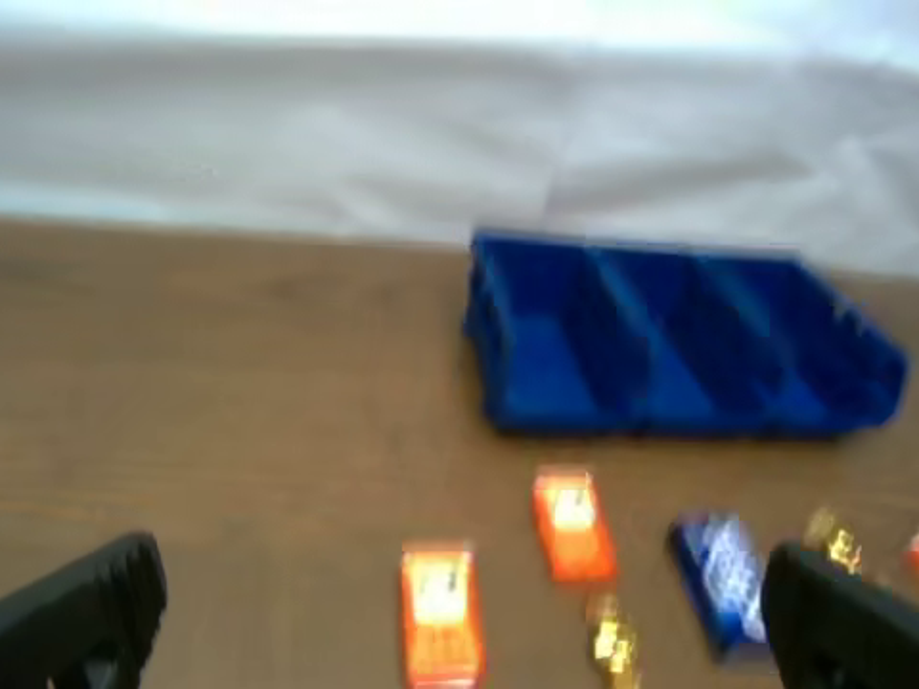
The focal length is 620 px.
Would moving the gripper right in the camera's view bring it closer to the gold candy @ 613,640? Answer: yes
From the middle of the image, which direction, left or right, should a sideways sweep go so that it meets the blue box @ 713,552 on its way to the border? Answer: right
